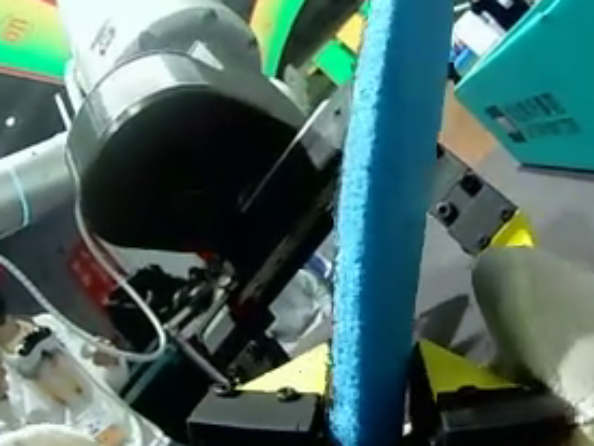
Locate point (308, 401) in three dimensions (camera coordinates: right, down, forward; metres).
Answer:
(0.001, 0.038, 0.091)

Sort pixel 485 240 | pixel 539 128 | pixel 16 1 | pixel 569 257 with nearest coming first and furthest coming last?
pixel 485 240 < pixel 569 257 < pixel 539 128 < pixel 16 1

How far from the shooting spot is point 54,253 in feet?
17.395

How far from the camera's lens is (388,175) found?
0.256ft

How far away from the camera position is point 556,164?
1.372 ft

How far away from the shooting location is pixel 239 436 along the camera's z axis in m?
0.080

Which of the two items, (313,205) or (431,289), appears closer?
(313,205)

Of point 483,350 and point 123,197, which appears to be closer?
point 123,197

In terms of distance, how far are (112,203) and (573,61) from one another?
258 mm

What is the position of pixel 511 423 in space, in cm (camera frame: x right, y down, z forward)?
(3.6, 3.6, 6.8)

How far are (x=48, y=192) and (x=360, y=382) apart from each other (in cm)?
62.8

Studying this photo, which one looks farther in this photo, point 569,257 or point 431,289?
point 431,289

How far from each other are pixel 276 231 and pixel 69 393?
4.768 ft

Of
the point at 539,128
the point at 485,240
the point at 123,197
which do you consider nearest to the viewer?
the point at 485,240

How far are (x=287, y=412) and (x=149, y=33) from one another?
0.608 ft

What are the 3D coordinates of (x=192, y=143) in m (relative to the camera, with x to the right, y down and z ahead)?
(-0.037, -0.027, 0.158)

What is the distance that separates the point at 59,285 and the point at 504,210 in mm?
6035

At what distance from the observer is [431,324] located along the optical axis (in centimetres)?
43.2

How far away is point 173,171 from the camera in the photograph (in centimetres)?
16.1

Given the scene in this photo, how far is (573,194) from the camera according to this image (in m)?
0.351

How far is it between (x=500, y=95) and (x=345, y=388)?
400mm

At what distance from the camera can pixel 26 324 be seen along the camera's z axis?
1.275 metres

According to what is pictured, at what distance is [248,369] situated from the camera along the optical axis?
0.198 meters
